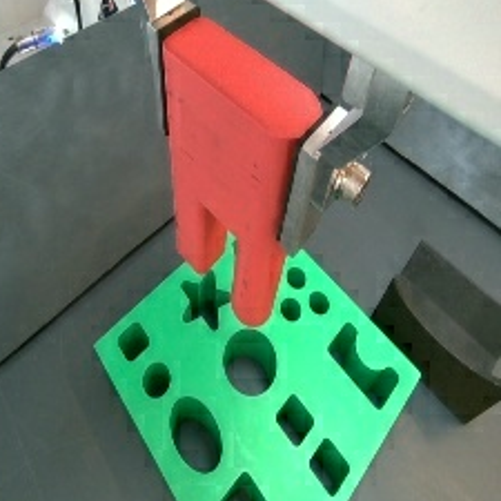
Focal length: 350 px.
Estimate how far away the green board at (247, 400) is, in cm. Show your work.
Real size: about 22.9 cm
Edge pixels: (164, 478), (352, 304)
Size in the image = sqrt((352 - 164)^2 + (478 - 304)^2) = 256 px
Depth = focal length * real size / size in the image = 350 * 22.9 / 256 = 31.3 cm
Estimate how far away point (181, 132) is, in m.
0.149
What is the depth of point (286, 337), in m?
0.355
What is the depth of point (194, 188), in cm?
16.2
